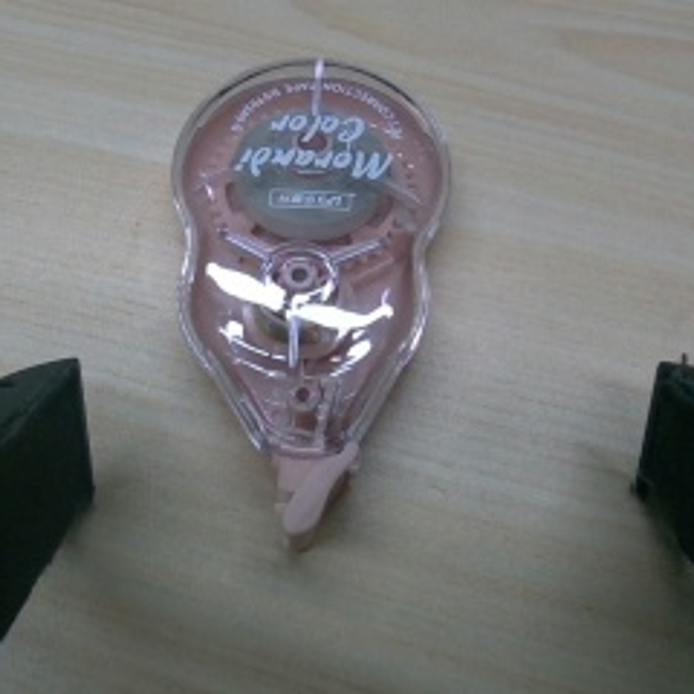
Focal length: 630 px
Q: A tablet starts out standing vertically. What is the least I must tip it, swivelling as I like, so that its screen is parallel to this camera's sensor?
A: 62 degrees.
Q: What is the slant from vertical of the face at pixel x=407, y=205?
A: 70 degrees.
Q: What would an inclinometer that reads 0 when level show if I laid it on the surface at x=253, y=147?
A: 8 degrees.
